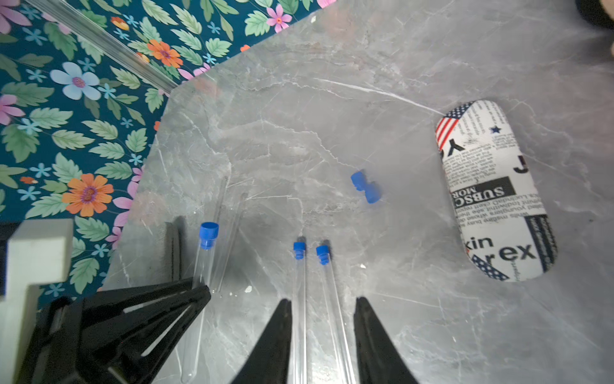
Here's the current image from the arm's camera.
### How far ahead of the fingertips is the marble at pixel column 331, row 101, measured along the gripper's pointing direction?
The along-axis distance from the fingertips to the marble at pixel column 331, row 101 works out to 31.3 centimeters.

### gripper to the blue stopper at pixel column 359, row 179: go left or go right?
Relative to the end effector, the blue stopper at pixel column 359, row 179 falls on the right.

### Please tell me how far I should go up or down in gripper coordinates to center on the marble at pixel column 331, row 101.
The gripper's vertical error to the marble at pixel column 331, row 101, expressed in its own frame, is 4.7 centimeters up.

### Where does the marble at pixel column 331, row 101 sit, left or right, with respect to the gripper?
From the hand's current position, the marble at pixel column 331, row 101 is to the right.

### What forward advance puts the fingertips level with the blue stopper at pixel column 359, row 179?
The blue stopper at pixel column 359, row 179 lies ahead of the gripper tips, along the gripper axis, by 18.5 centimeters.

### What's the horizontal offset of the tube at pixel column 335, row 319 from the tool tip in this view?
To line the gripper up with the tube at pixel column 335, row 319, it needs to move 2.1 centimeters right.

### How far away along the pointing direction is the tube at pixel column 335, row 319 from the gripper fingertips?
Counting only the direction the gripper points, the tube at pixel column 335, row 319 is ahead of the jaw tips by 9.4 centimeters.

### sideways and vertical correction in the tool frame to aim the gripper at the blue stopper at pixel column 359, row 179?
To center the blue stopper at pixel column 359, row 179 on the tool axis, the gripper moves 5.2 centimeters right and 2.5 centimeters down.

